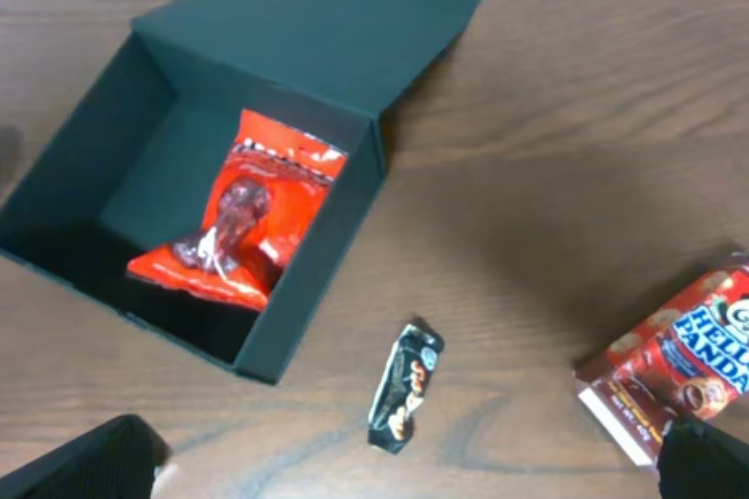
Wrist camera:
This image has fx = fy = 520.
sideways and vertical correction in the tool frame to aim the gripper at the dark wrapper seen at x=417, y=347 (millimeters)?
The in-plane displacement from the gripper axis to the dark wrapper seen at x=417, y=347 amounts to 8 millimeters right and 123 millimeters down.

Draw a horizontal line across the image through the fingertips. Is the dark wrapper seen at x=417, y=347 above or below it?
The dark wrapper seen at x=417, y=347 appears above the fingertips in the image.

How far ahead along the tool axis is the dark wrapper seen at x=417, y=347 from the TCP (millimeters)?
Along the tool axis, the dark wrapper seen at x=417, y=347 sits beyond the tool tip by 224 millimeters.

